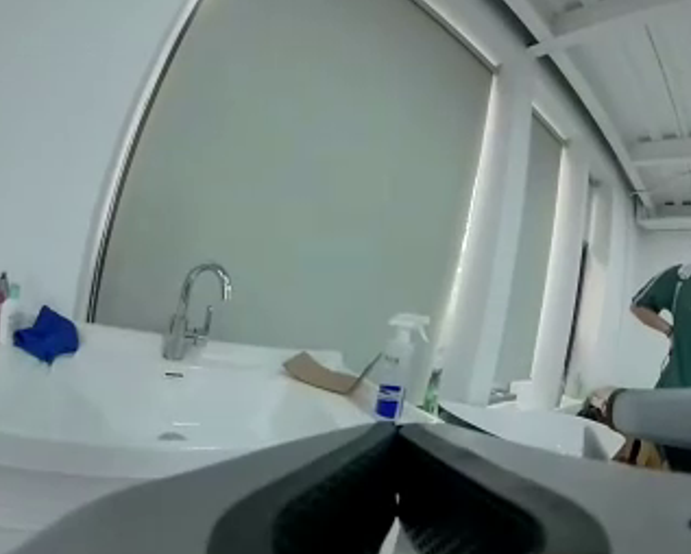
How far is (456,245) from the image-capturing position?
1.678 m

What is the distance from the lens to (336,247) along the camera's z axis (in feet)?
4.262

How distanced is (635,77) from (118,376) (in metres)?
3.219

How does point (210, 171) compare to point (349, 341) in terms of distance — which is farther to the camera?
point (349, 341)

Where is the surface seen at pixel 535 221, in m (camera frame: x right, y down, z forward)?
(1.349, -0.399, 2.089)

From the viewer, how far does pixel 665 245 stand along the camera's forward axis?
106.52 inches

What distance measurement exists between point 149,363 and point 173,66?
0.901m

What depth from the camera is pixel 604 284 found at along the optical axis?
8.099 ft

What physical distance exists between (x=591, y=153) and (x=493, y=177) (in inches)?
57.14

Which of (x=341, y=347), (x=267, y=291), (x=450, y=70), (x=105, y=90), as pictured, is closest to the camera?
(x=105, y=90)

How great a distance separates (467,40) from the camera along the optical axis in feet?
5.201

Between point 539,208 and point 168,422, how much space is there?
2454 millimetres

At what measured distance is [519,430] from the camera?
1.007m

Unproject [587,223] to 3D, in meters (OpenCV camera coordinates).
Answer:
(2.326, -0.514, 2.642)

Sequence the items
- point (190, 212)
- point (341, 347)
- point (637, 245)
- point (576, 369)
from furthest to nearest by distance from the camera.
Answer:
point (637, 245) → point (576, 369) → point (341, 347) → point (190, 212)

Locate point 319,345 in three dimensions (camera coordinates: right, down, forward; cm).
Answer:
(-10.6, 27.2, 130.0)

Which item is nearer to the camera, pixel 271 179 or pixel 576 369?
pixel 271 179

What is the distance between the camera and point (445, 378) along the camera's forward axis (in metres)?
1.657

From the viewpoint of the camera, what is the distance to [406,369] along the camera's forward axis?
2.280 feet

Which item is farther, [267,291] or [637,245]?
[637,245]

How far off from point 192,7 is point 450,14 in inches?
53.40

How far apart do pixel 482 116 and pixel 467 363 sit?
1433 mm

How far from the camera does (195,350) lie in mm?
846
